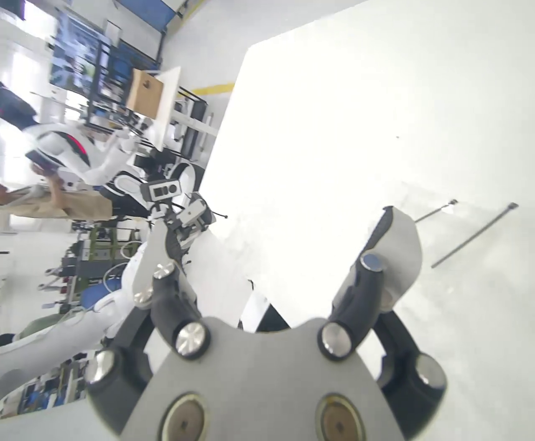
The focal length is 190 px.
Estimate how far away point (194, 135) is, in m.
2.238
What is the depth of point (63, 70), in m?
3.338
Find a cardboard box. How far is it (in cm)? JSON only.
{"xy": [145, 91], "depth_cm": 139.5}
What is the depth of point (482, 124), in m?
0.211
